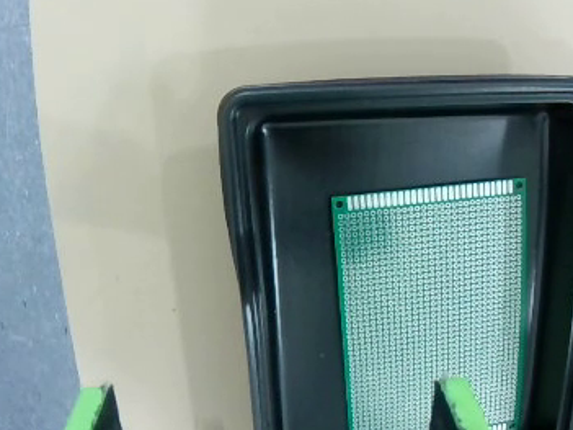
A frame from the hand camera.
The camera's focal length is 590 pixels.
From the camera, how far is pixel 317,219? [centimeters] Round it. About 22 centimeters.
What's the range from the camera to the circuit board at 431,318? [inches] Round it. It's about 9 inches away.
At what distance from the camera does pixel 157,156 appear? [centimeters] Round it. Roughly 21 centimeters.
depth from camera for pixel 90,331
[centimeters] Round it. About 23 centimeters.
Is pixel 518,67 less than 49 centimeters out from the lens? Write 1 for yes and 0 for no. 1
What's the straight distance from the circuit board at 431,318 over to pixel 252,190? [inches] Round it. I get 4 inches.
